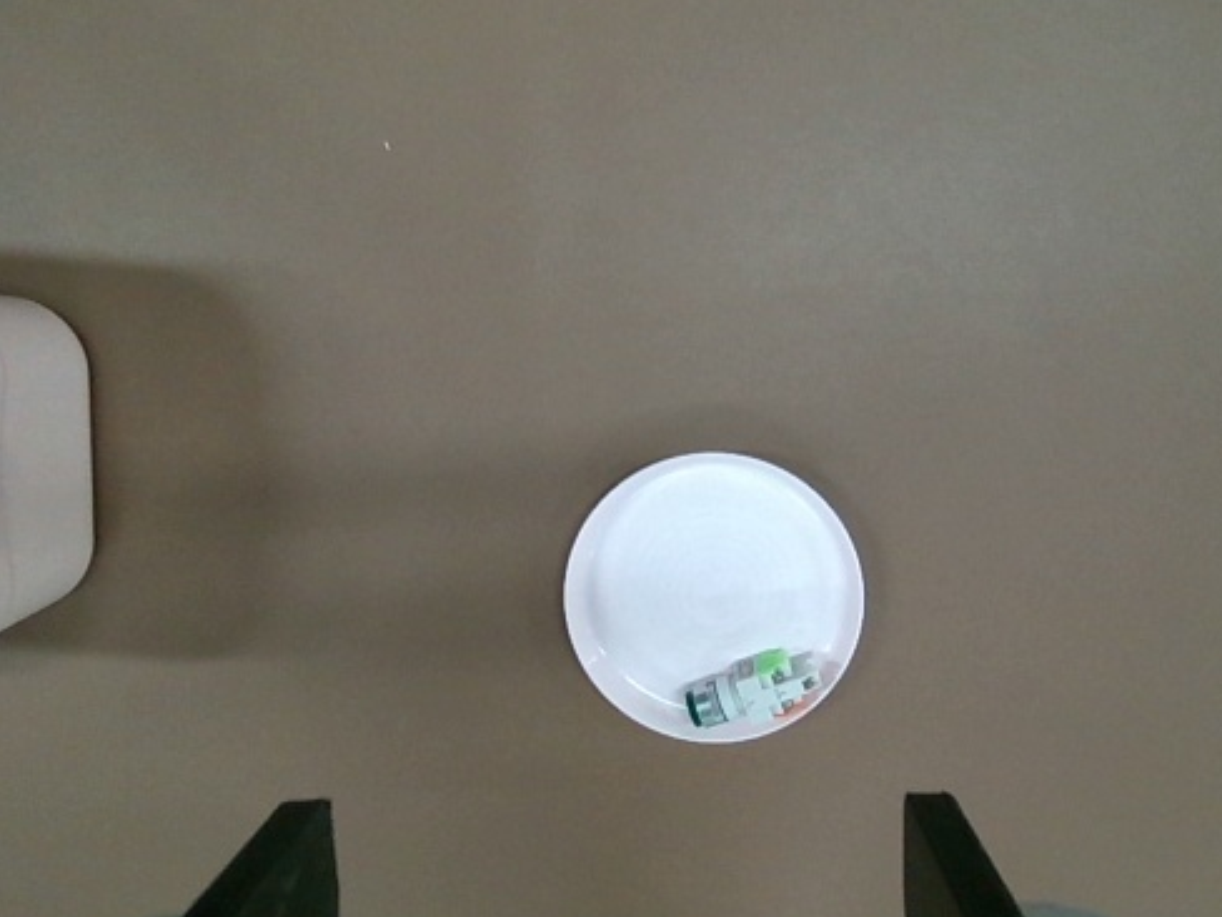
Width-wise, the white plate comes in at 0.185 metres.
